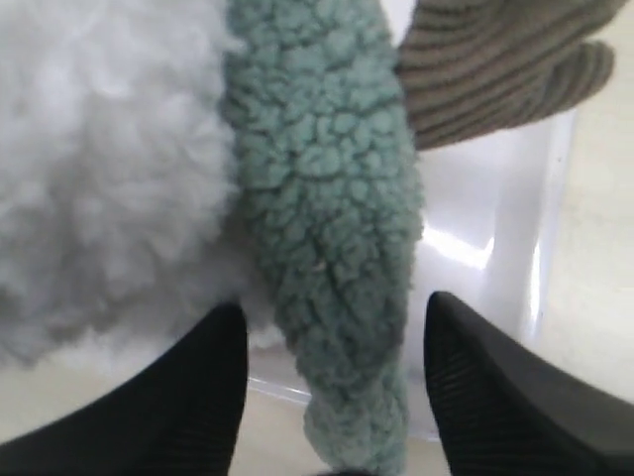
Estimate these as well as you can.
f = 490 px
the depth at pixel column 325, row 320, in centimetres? Approximately 9.9 centimetres.
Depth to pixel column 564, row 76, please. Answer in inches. I'd estimate 3.6 inches.
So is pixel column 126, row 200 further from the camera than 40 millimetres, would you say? yes
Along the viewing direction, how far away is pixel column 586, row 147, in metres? Somewhere near 0.193 metres.
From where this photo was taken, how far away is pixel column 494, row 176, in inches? Roughly 7.7 inches from the viewpoint.
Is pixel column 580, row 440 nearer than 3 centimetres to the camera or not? no
